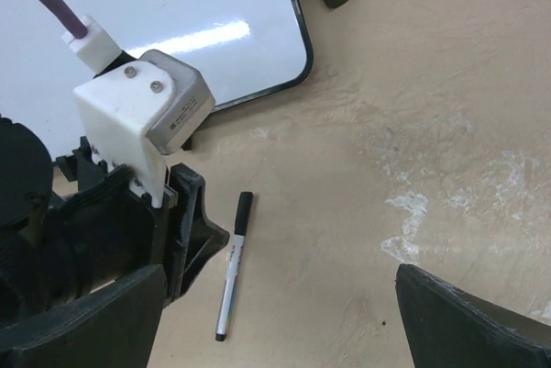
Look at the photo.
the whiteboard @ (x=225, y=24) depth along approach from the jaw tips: 269 millimetres
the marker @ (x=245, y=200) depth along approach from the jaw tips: 181 millimetres
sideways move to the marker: 34 millimetres left
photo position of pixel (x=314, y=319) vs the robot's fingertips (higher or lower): lower
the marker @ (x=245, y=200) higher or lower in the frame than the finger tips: higher
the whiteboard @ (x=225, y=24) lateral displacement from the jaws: 47 millimetres left
